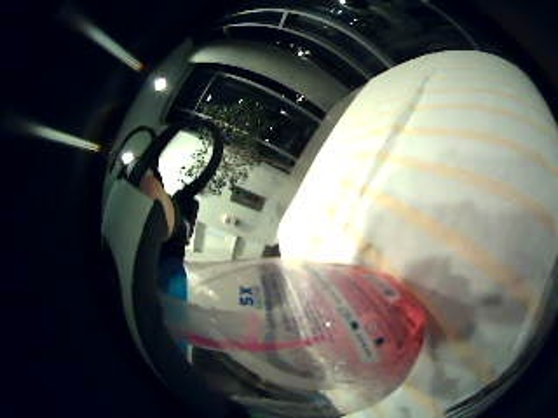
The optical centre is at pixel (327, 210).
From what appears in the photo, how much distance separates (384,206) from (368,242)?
43 millimetres

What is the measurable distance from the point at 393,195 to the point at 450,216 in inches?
2.64

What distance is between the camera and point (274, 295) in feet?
0.211

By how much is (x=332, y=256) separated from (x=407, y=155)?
0.161m

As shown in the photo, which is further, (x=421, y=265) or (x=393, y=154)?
(x=393, y=154)

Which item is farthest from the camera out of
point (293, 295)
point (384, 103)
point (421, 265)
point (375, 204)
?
point (384, 103)

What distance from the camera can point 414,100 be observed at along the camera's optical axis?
0.516 feet

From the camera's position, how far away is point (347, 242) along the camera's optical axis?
0.172 meters

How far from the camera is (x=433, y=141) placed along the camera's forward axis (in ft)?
0.386

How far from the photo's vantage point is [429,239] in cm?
9.5

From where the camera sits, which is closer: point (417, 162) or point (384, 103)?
point (417, 162)

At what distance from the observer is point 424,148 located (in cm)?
12.6

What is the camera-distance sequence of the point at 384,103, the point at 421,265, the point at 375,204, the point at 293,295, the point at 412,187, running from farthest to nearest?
the point at 384,103 > the point at 375,204 > the point at 412,187 > the point at 421,265 > the point at 293,295

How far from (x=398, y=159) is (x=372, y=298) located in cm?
15.3

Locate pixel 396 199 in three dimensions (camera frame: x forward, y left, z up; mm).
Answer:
(137, -72, 12)

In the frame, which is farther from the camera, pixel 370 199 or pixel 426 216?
pixel 370 199

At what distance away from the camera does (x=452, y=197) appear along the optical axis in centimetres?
8.8

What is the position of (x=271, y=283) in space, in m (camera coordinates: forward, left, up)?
(0.072, 0.032, -0.042)

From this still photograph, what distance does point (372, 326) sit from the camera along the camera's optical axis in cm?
5.0

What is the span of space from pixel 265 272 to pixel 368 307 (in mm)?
65

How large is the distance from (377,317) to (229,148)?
1976 millimetres

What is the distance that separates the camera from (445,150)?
0.337ft

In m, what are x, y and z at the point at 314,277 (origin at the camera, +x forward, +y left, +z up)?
(0.081, 0.008, -0.041)
